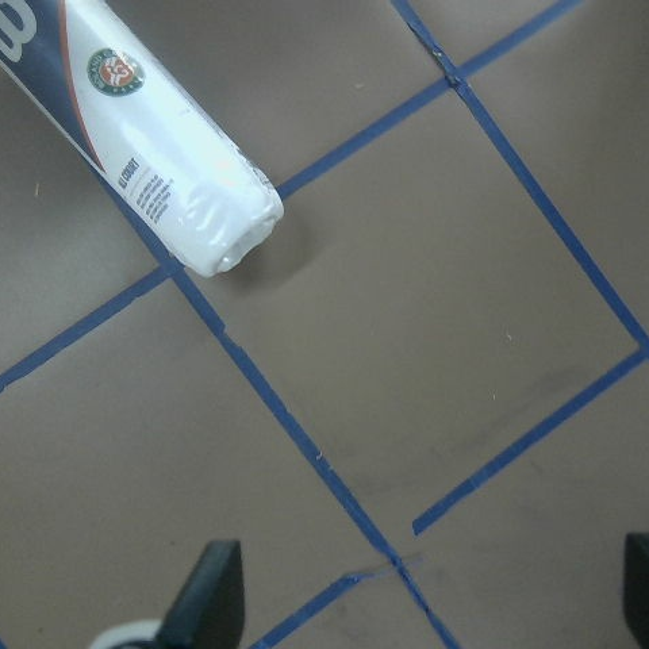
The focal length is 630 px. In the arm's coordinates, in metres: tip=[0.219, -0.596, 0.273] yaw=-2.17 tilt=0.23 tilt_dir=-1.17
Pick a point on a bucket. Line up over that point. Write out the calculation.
Bucket: at (123, 122)
Where the gripper would land: (354, 447)
Gap right in the picture ~ -0.133 m
Gap up in the picture ~ 0.194 m
Picture right, in the arm's axes = (cos(yaw), sin(yaw)) = (cos(-2.17), sin(-2.17)) = (-0.564, -0.826)
Picture up, in the arm's axes = (-sin(yaw), cos(yaw)) = (0.826, -0.564)
Move = gap right * picture right + gap up * picture up = -0.133 * (-0.564, -0.826) + 0.194 * (0.826, -0.564) = (0.235, 0.000) m
Goal = tip + move = (0.219, -0.596) + (0.235, 0.000) = (0.454, -0.596) m
Length of the move = sqrt(0.235**2 + 0.000**2) = 0.235 m
Lined up before moving (within 0.02 m)? 0.235 >= 0.02, so no
